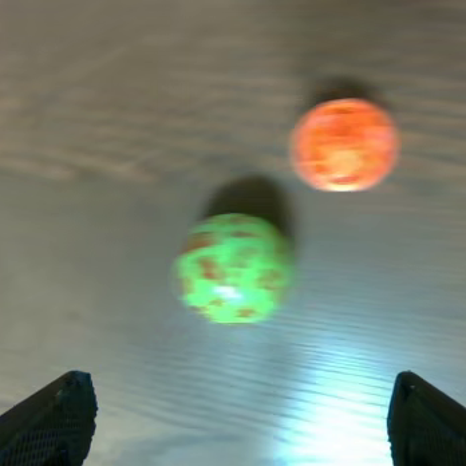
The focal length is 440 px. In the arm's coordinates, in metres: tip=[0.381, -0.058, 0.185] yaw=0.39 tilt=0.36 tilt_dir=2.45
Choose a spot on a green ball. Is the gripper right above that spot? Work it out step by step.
Green ball: at (235, 265)
Going straight down, the gripper lands at: (279, 265)
Offset right in the picture ≈ -0.022 m
Offset up in the picture ≈ 0.002 m
Picture right, in the arm's axes = (cos(yaw), sin(yaw)) = (cos(0.39), sin(0.39)) = (0.925, 0.380)
Picture up, in the arm's axes = (-sin(yaw), cos(yaw)) = (-0.380, 0.925)
Move = offset right · picture right + offset up · picture up = -0.022 · (0.925, 0.380) + 0.002 · (-0.380, 0.925) = (-0.021, -0.007) m
Target = tip + move = (0.381, -0.058) + (-0.021, -0.007) = (0.360, -0.065) m
Length of the move = √((-0.021)² + (-0.007)²) = 0.022 m
Lined up (within 0.02 m)? 0.022 ≥ 0.02, so no
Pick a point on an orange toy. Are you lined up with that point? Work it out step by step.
Orange toy: at (344, 135)
Going straight down, the gripper lands at: (279, 265)
Offset right in the picture ≈ 0.034 m
Offset up in the picture ≈ 0.072 m
Picture right, in the arm's axes = (cos(yaw), sin(yaw)) = (cos(0.39), sin(0.39)) = (0.925, 0.380)
Picture up, in the arm's axes = (-sin(yaw), cos(yaw)) = (-0.380, 0.925)
Move = offset right · picture right + offset up · picture up = 0.034 · (0.925, 0.380) + 0.072 · (-0.380, 0.925) = (0.004, 0.080) m
Target = tip + move = (0.381, -0.058) + (0.004, 0.080) = (0.385, 0.022) m
Length of the move = √(0.004² + 0.080²) = 0.080 m
Lined up (within 0.02 m)? 0.080 ≥ 0.02, so no
